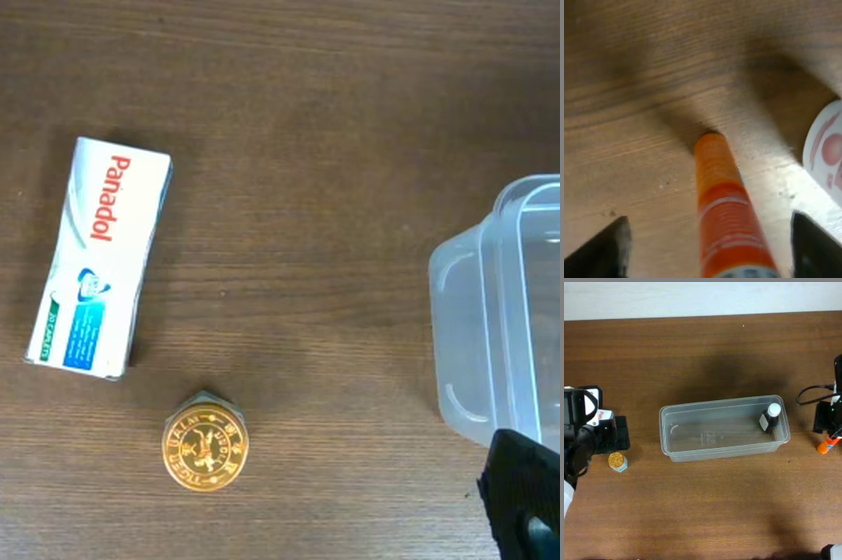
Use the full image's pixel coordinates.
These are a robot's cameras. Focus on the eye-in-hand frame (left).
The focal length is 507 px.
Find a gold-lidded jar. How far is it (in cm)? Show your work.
Position in the image: (205, 445)
Opposite edges: (162, 441), (247, 441)
Span in the image = 247 - 162 = 85 px
True span: about 3.9 cm
Distance from the camera = focal length * true span / span in the image = 507 * 3.9 / 85 = 23.3 cm
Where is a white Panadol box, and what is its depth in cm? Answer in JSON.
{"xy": [103, 257], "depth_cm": 25.9}
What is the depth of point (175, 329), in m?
0.289
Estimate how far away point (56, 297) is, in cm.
25.6
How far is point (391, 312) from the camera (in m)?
0.298
